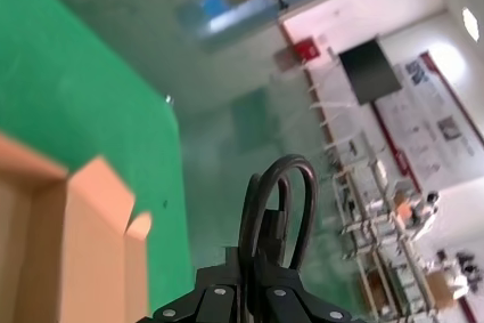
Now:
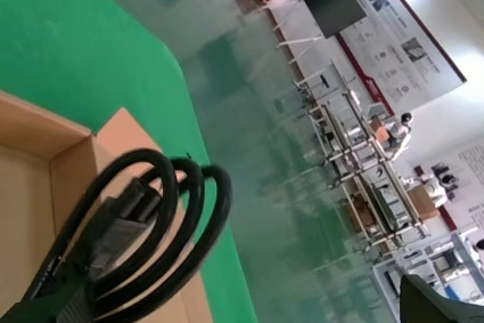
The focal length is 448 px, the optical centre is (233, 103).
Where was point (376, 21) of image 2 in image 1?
[413, 94]
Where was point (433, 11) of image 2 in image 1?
[472, 93]
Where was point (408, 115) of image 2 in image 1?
[435, 195]
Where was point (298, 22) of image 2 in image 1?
[335, 85]
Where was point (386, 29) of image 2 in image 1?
[423, 104]
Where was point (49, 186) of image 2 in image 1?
[28, 214]
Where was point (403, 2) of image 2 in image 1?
[443, 80]
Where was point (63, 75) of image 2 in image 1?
[65, 123]
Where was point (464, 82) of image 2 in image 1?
out of view
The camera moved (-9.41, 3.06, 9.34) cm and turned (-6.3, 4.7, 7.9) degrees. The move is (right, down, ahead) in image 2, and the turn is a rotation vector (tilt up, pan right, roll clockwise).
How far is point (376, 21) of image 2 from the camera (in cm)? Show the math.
Match in image 1: (413, 94)
Lens distortion: small
Without the rotation = (413, 94) rotated by (6.3, -4.7, -7.9) degrees = (367, 24)
Shift in x = 367 - 376 = -9 px, too small to triangulate
Depth ≈ 620.3 cm
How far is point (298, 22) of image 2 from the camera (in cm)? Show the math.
Match in image 1: (335, 85)
Lens distortion: small
Without the rotation = (335, 85) rotated by (6.3, -4.7, -7.9) degrees = (291, 25)
Shift in x = 291 - 298 = -7 px, too small to triangulate
Depth ≈ 615.1 cm
